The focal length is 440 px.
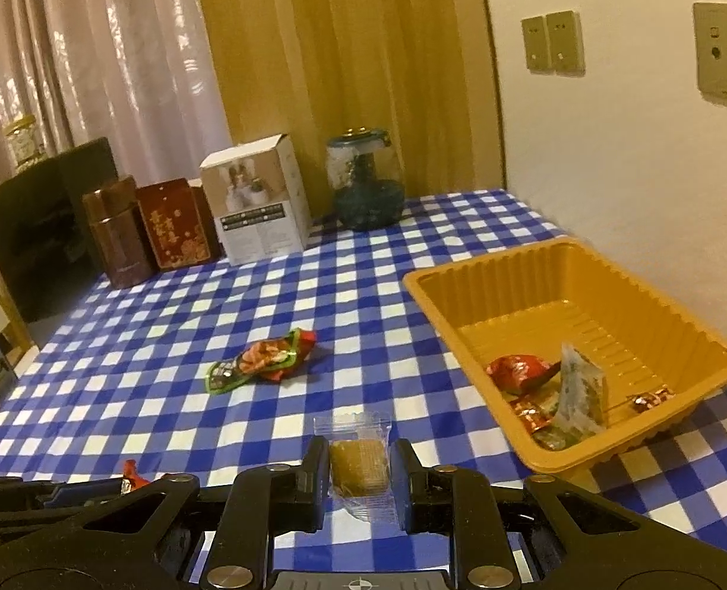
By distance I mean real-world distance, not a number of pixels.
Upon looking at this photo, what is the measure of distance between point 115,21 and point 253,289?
1435 millimetres

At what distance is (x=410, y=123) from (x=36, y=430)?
2.533 feet

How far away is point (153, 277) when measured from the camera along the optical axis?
2.497ft

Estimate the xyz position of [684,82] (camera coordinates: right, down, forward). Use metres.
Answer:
(0.297, -0.210, 0.300)

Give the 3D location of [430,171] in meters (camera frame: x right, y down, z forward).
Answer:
(0.128, -0.240, 0.832)

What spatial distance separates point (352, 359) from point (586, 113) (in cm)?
43.5

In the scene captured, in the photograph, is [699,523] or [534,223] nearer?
[699,523]

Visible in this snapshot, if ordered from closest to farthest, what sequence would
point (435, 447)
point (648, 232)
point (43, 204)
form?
1. point (435, 447)
2. point (648, 232)
3. point (43, 204)

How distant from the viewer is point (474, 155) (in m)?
0.82

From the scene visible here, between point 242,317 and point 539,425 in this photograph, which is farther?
point 242,317

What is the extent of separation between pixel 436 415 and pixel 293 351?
5.81 inches

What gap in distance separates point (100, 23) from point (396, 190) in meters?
1.47

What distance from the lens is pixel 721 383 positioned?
9.21 inches

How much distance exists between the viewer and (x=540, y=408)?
319 millimetres

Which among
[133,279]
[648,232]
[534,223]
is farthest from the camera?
[133,279]

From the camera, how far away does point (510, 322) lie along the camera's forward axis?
0.45 meters

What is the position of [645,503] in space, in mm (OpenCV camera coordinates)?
(196, 137, 236)

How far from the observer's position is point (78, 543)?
52 millimetres

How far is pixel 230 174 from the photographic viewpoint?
0.66 metres

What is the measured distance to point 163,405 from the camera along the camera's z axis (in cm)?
43.2

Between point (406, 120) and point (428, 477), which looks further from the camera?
point (406, 120)

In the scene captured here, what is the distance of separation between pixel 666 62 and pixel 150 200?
30.10 inches

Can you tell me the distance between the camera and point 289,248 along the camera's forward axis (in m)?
0.72
